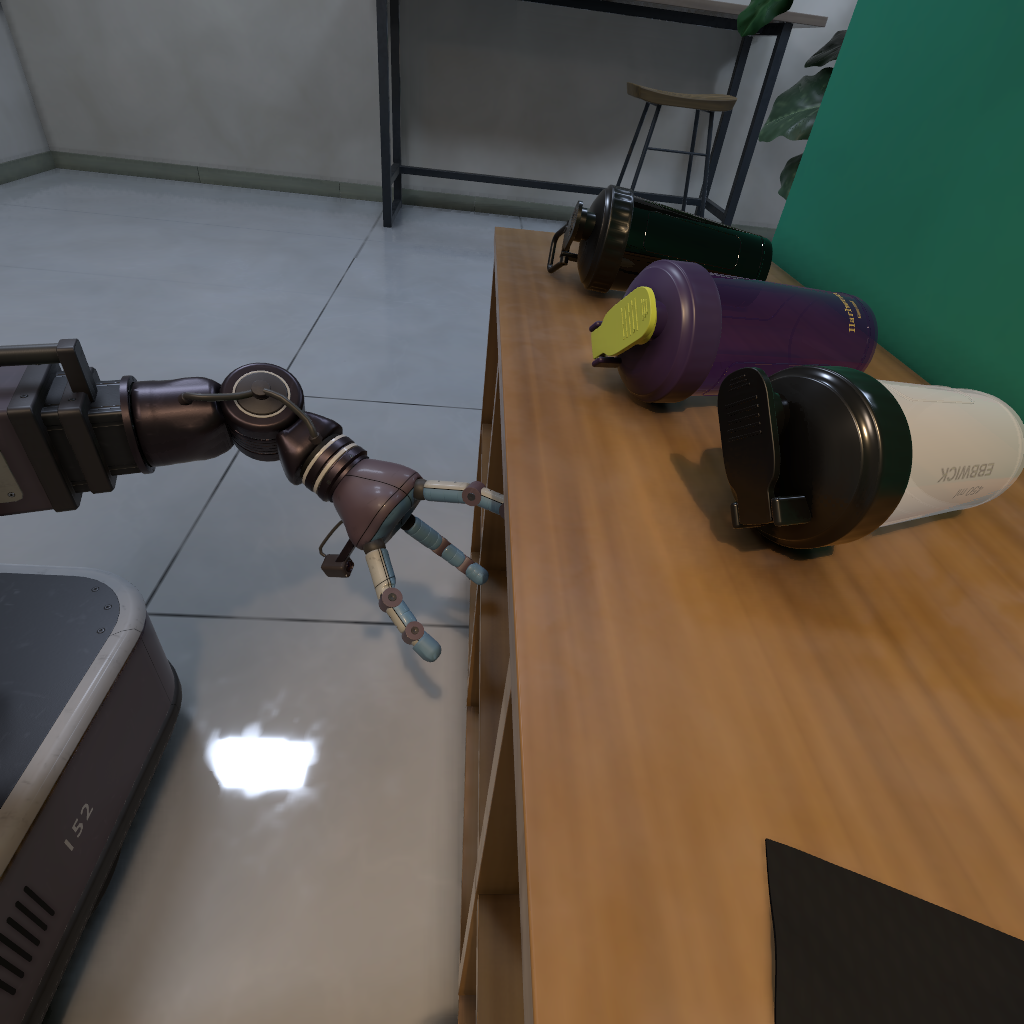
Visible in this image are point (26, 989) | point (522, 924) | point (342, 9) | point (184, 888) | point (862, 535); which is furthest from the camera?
point (342, 9)

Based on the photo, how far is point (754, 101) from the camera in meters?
3.27

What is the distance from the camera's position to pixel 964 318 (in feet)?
1.54

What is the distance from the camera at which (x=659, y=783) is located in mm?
197

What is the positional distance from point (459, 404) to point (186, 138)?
293.1 cm

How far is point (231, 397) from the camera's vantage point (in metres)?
0.49

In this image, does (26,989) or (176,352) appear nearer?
(26,989)

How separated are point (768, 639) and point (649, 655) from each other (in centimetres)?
5.6

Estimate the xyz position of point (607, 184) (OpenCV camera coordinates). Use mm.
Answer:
(572, -1962, 3508)

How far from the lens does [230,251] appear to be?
2527 millimetres

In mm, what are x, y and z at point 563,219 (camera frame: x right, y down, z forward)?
(318, -1804, 3609)

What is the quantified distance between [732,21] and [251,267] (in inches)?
99.77

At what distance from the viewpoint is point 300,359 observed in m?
1.80

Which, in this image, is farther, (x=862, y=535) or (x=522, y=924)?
(x=862, y=535)

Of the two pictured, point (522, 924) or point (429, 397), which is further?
point (429, 397)

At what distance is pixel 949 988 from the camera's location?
15.9 centimetres

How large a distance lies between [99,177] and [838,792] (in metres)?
4.39

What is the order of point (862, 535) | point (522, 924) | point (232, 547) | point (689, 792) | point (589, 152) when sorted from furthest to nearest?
point (589, 152)
point (232, 547)
point (862, 535)
point (689, 792)
point (522, 924)

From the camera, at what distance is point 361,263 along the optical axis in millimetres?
2582

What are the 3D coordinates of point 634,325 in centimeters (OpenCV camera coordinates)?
(7.5, -11.4, 35.8)

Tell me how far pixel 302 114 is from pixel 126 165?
3.528 feet

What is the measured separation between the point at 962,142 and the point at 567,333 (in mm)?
358

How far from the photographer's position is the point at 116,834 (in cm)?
66.2
